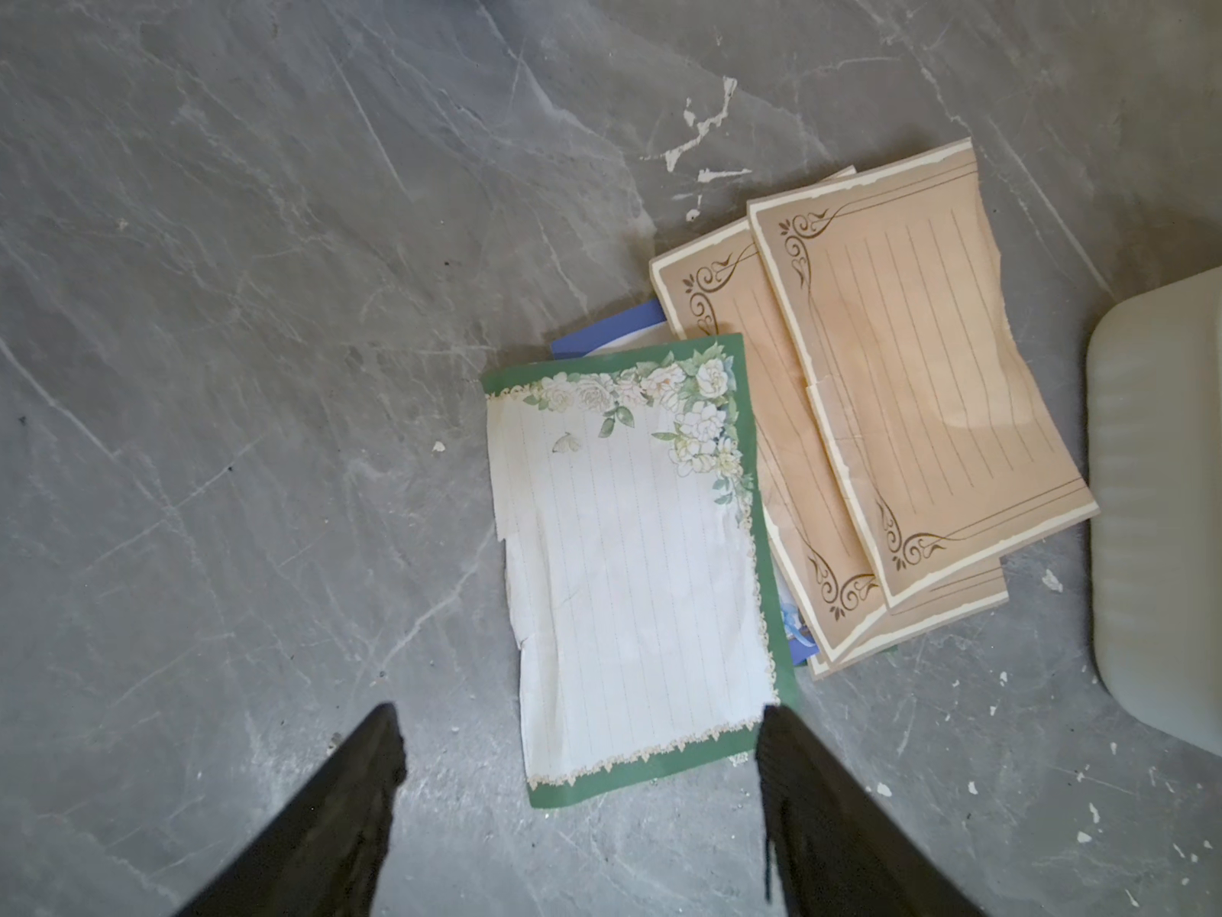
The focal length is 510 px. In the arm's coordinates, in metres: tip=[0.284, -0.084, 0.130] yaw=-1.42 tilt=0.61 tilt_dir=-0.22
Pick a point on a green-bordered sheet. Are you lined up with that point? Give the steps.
Green-bordered sheet: pixel (623, 444)
Where the gripper would land if it went straight down: (504, 602)
Offset right in the image ~ 0.051 m
Offset up in the image ~ 0.062 m
Image right, in the arm's axes = (cos(yaw), sin(yaw)) = (cos(-1.42), sin(-1.42)) = (0.150, -0.989)
Image up, in the arm's axes = (-sin(yaw), cos(yaw)) = (0.989, 0.150)
Move = offset right * image right + offset up * image up = 0.051 * (0.150, -0.989) + 0.062 * (0.989, 0.150) = (0.069, -0.041) m
Goal = tip + move = (0.284, -0.084) + (0.069, -0.041) = (0.353, -0.125) m
Length of the move = sqrt(0.069**2 + (-0.041)**2) = 0.080 m
Lined up (within 0.02 m)? 0.080 >= 0.02, so no
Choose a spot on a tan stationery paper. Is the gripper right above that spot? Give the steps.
Tan stationery paper: pixel (959, 479)
Where the gripper would land if it went straight down: (504, 602)
Offset right in the image ~ 0.218 m
Offset up in the image ~ 0.047 m
Image right, in the arm's axes = (cos(yaw), sin(yaw)) = (cos(-1.42), sin(-1.42)) = (0.150, -0.989)
Image up, in the arm's axes = (-sin(yaw), cos(yaw)) = (0.989, 0.150)
Move = offset right * image right + offset up * image up = 0.218 * (0.150, -0.989) + 0.047 * (0.989, 0.150) = (0.079, -0.209) m
Goal = tip + move = (0.284, -0.084) + (0.079, -0.209) = (0.363, -0.293) m
Length of the move = sqrt(0.079**2 + (-0.209)**2) = 0.223 m
Lined up (within 0.02 m)? 0.223 >= 0.02, so no
